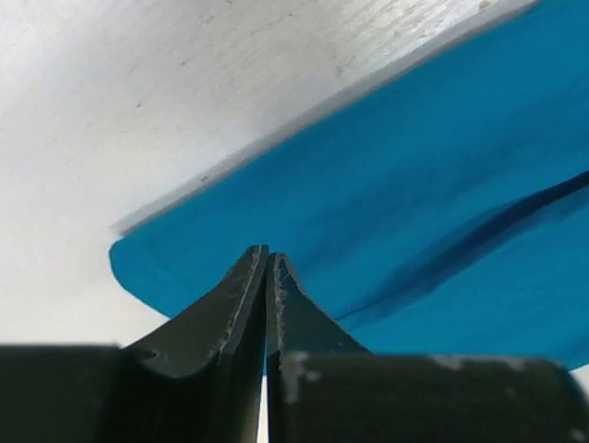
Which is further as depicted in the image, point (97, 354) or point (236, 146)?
point (236, 146)

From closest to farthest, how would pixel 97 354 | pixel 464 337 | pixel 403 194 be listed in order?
pixel 97 354 < pixel 403 194 < pixel 464 337

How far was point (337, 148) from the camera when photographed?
18.0 cm

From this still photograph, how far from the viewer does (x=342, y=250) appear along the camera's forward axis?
0.210m

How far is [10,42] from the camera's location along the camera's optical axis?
154 mm

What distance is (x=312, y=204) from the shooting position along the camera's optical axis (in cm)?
19.5

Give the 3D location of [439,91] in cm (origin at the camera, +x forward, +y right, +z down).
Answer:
(16.7, 4.8, -4.3)

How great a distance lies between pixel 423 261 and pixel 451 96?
0.075m

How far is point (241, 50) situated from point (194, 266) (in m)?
0.097

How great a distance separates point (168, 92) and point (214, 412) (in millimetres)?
132

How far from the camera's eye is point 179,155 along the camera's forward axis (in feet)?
0.595

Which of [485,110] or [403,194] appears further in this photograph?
[403,194]

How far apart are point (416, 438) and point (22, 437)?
2.4cm

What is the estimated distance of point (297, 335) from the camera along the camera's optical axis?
0.085 metres

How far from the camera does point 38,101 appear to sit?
0.547 feet

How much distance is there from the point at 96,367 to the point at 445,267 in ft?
0.655

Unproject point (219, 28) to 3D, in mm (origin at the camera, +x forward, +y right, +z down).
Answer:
(153, -23, -60)

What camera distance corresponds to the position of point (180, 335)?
8.4 centimetres

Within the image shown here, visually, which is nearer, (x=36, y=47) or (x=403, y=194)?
(x=36, y=47)

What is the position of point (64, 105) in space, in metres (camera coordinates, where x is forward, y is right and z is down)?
(0.168, -0.079, -0.040)

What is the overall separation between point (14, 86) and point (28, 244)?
0.072m

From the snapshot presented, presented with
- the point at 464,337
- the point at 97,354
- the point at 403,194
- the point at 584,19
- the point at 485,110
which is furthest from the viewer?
the point at 464,337

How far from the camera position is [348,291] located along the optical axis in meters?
0.225
